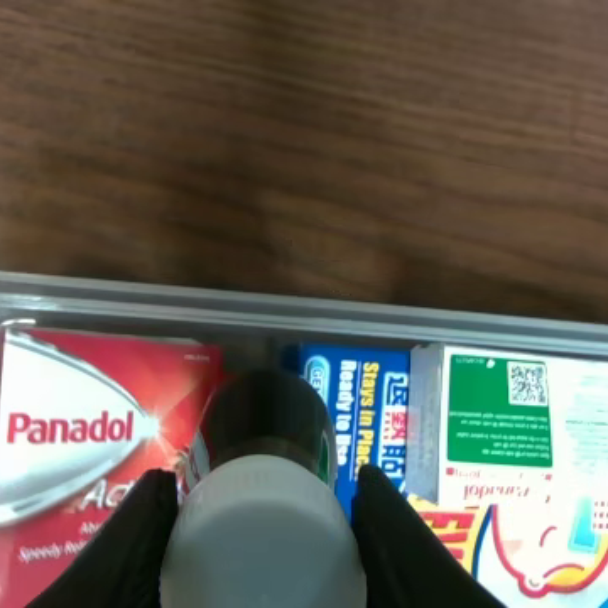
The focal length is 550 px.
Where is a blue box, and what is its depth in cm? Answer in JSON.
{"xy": [357, 377], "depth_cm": 19.6}
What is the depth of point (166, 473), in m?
0.092
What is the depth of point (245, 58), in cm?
22.2
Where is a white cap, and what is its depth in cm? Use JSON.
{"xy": [260, 554], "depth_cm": 7.2}
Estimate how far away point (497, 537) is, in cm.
20.5
